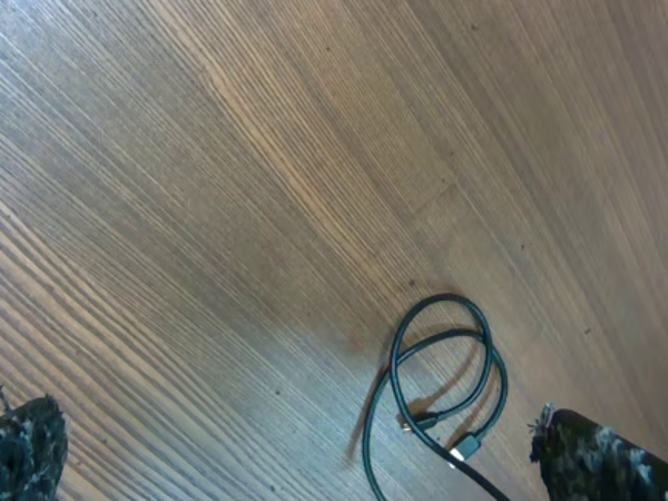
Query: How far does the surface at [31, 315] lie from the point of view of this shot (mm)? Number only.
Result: 266
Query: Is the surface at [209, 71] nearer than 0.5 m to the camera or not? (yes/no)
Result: yes
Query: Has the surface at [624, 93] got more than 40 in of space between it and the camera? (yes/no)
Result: no
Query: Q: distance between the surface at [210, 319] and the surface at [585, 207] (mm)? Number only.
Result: 323
